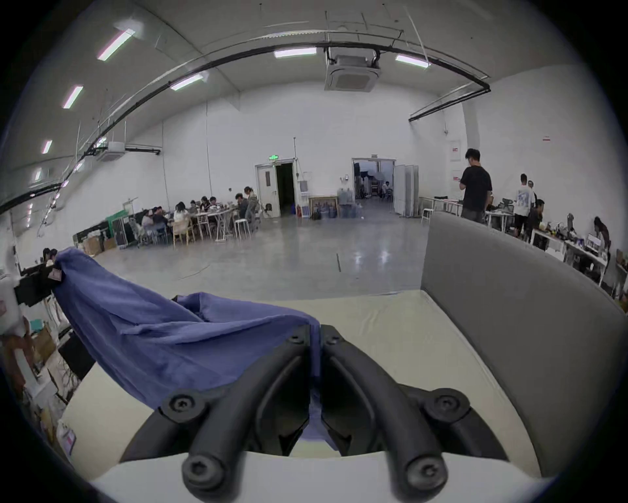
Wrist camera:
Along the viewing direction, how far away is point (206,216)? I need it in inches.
180.8 inches
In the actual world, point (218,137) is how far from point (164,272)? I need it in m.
5.789 meters
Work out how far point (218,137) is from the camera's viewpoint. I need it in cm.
576.6 centimeters
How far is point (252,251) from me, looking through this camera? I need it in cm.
359.5 centimeters
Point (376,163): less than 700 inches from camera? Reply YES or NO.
YES
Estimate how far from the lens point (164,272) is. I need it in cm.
277.5 centimeters
